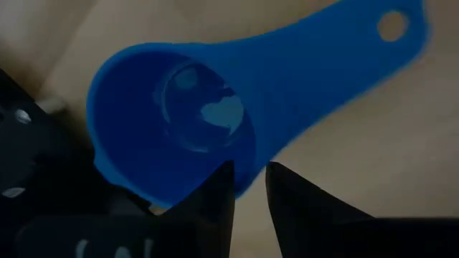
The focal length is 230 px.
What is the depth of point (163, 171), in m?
0.131
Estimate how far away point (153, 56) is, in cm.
10.1
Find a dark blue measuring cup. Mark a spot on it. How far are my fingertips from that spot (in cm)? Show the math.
Where the fingertips would meet: at (252, 172), depth ≈ 11.0 cm
Dark blue measuring cup: at (198, 104), depth ≈ 13.9 cm
Forward = object depth - fingertip depth = 13.9 - 11.0 = 2.9 cm
Right of the fingertips ≈ -3.0 cm
Down from the fingertips ≈ -3.5 cm
Total distance = √(forward² + right² + down²) = √(2.9² + (-3.0)² + (-3.5)²) = 5.4 cm
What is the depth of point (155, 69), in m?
0.119
